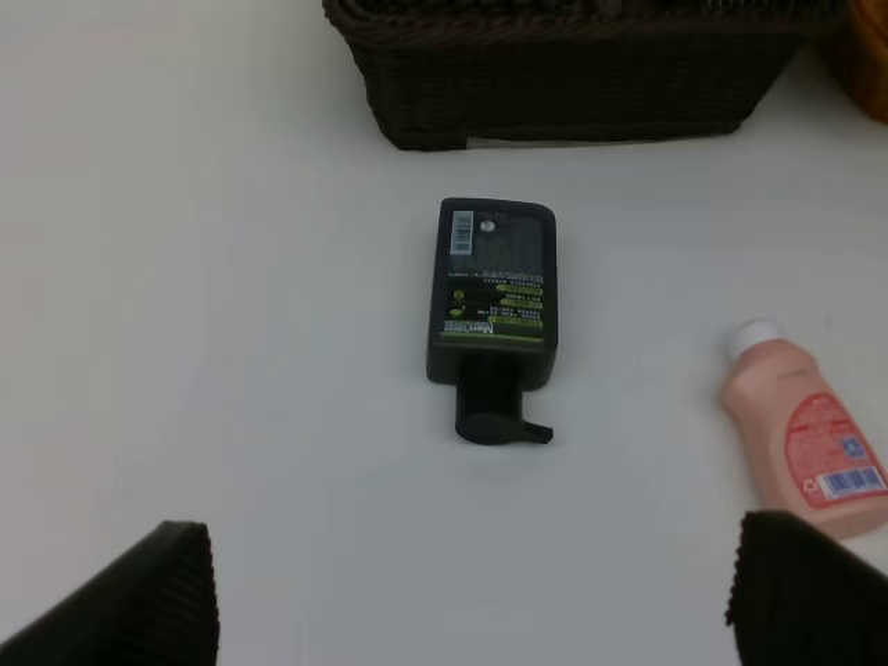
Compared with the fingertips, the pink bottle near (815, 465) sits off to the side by 15.9 centimeters right.
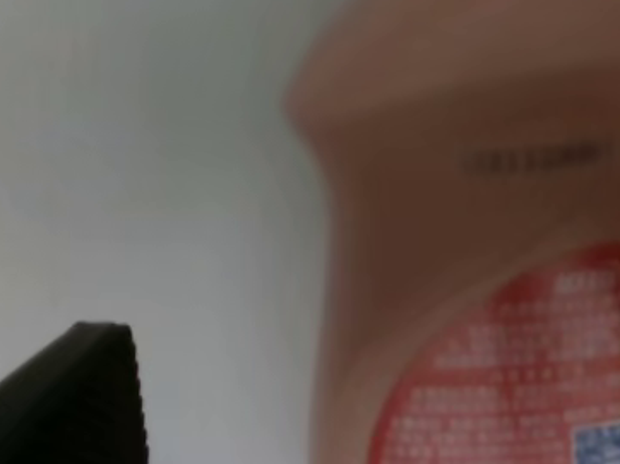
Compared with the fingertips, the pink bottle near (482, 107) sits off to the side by 0.1 centimeters left.
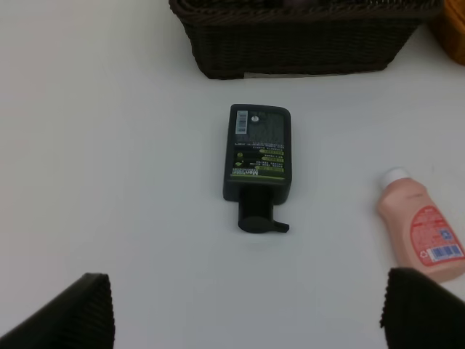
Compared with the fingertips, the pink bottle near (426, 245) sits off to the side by 15.9 centimeters right.
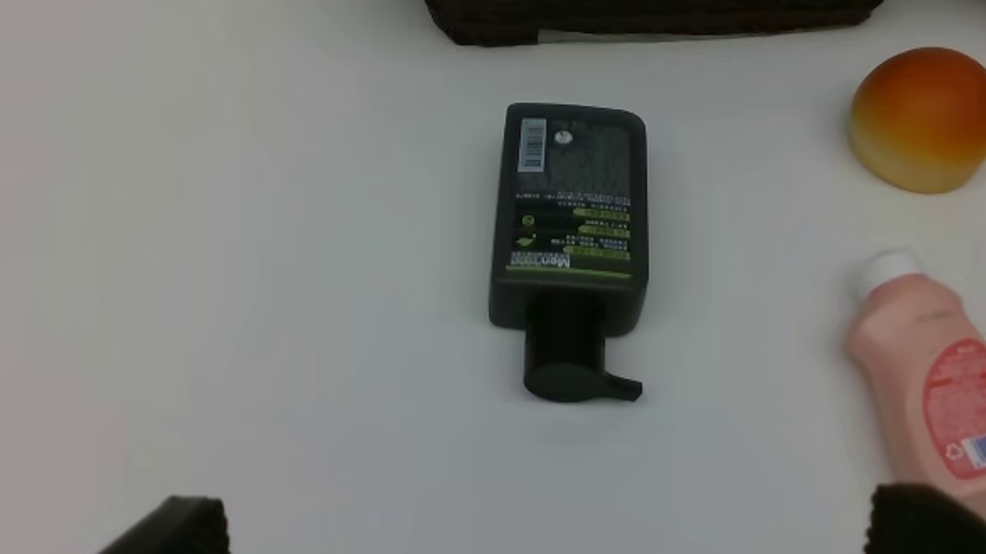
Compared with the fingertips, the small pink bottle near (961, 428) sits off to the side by 15.9 centimeters right.
